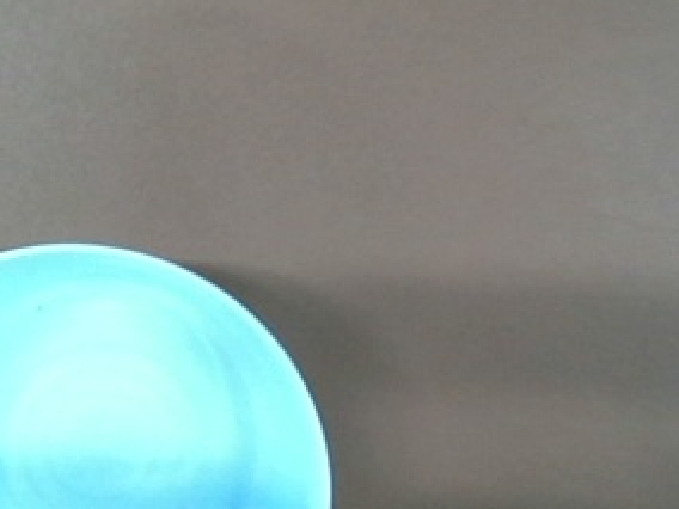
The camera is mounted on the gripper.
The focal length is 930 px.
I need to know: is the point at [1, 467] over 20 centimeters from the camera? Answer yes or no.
Yes.

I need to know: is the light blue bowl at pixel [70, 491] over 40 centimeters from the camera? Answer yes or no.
No.

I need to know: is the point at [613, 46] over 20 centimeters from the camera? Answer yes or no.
Yes.

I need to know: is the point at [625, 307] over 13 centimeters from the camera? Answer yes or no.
Yes.

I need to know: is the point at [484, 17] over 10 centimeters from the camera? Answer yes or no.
Yes.

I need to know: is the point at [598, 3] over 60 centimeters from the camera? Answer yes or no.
No.

